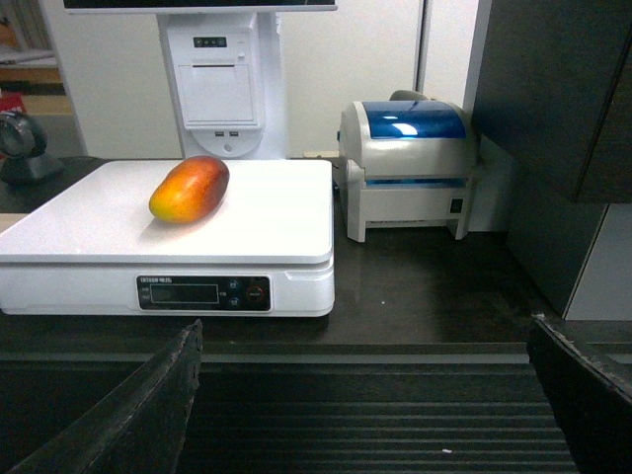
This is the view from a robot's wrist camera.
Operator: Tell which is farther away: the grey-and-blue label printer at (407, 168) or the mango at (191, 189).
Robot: the grey-and-blue label printer
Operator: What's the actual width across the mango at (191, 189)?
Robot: around 60 millimeters
